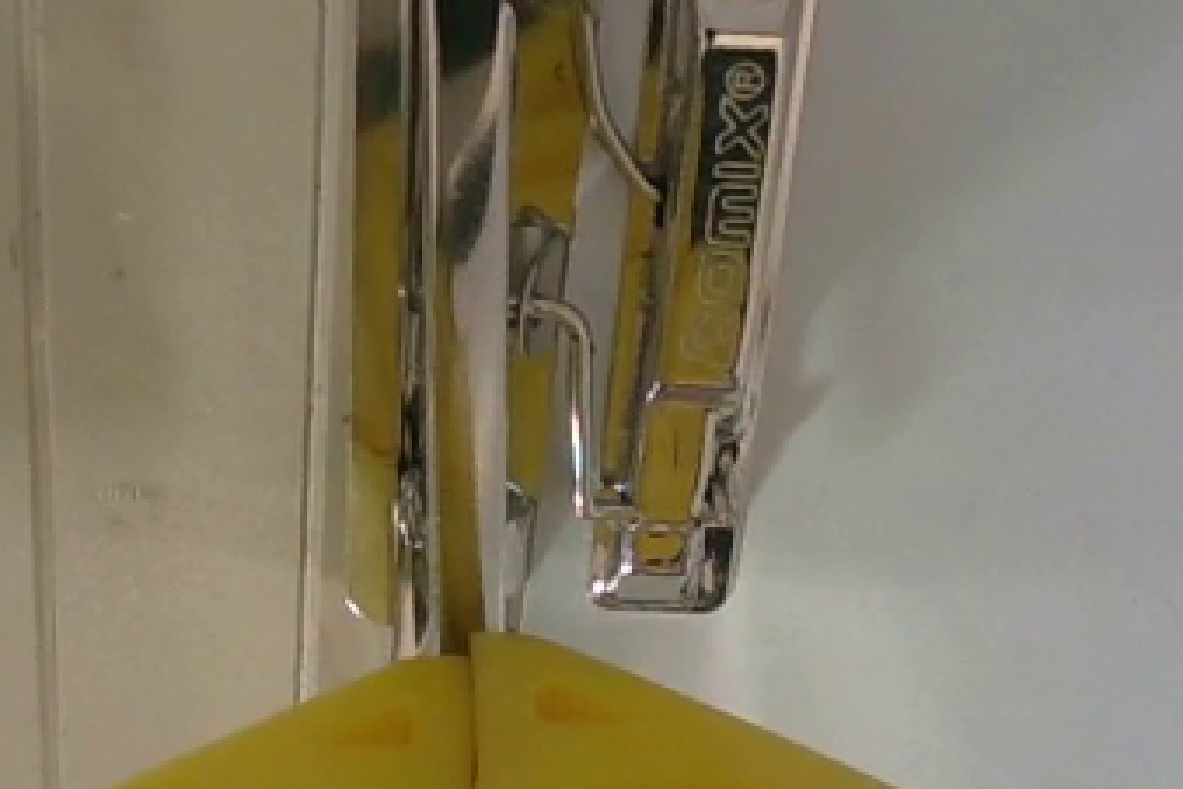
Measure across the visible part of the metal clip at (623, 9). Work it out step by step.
True span: about 2.9 cm
Edge pixels: (353, 1), (810, 15)
Span in pixels = sqrt((810 - 353)^2 + (15 - 1)^2) = 457 px
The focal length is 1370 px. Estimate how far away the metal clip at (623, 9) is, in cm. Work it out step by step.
Distance from the camera = focal length * true span / span in pixels = 1370 * 2.9 / 457 = 8.7 cm
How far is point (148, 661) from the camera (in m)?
0.105
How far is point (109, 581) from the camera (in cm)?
10.2
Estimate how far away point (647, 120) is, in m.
0.088
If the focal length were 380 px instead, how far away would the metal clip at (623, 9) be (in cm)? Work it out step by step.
Distance from the camera = focal length * true span / span in pixels = 380 * 2.9 / 457 = 2.4 cm
